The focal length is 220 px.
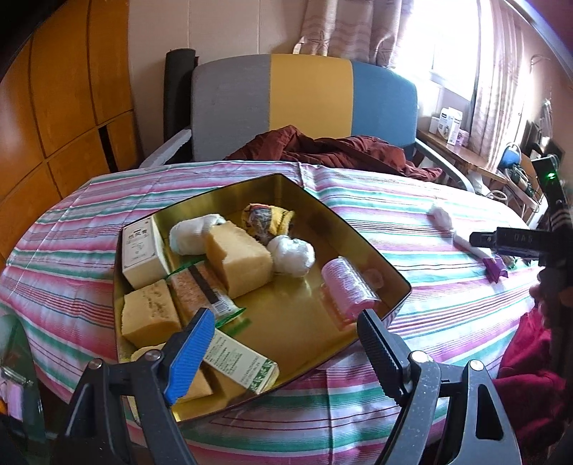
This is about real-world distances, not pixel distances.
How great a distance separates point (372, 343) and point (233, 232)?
7.90 inches

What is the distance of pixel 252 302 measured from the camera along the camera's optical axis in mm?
243

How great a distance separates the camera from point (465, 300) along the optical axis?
241 mm

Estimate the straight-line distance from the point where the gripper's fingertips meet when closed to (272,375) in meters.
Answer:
0.07

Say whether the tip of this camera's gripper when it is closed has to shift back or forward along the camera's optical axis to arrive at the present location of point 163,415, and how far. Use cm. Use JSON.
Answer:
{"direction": "back", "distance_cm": 8.7}

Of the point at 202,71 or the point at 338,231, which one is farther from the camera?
the point at 202,71

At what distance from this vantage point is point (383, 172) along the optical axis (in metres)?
0.56

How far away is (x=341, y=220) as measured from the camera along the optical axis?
0.26 m

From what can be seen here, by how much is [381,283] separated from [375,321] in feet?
0.47

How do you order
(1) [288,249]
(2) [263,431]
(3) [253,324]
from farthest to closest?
(1) [288,249], (3) [253,324], (2) [263,431]

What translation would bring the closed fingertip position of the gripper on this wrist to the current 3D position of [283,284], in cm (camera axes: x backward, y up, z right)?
(-13.1, -0.6, -0.2)

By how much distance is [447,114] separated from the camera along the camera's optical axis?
883 millimetres

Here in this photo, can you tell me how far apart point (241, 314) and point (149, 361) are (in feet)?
0.55

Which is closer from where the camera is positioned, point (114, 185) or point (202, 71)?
point (114, 185)

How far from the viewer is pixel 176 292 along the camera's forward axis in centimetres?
22.0

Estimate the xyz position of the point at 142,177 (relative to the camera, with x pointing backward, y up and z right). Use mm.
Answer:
(-485, 198, -388)

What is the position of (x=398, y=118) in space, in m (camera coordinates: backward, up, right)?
(-0.838, 0.651, 0.557)

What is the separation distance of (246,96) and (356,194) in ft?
2.50

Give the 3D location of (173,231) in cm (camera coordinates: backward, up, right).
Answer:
(-27.3, 2.5, -15.2)

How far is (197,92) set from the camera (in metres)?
0.78

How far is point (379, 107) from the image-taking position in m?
0.82

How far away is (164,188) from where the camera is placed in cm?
43.3

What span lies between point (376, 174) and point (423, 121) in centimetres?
112.4

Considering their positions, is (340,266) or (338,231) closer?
(340,266)

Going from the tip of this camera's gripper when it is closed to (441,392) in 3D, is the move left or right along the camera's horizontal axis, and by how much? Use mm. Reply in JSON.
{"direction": "right", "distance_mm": 60}

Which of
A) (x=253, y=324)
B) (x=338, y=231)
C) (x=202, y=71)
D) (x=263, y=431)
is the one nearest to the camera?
(x=263, y=431)

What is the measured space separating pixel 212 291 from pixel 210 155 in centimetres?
93.5
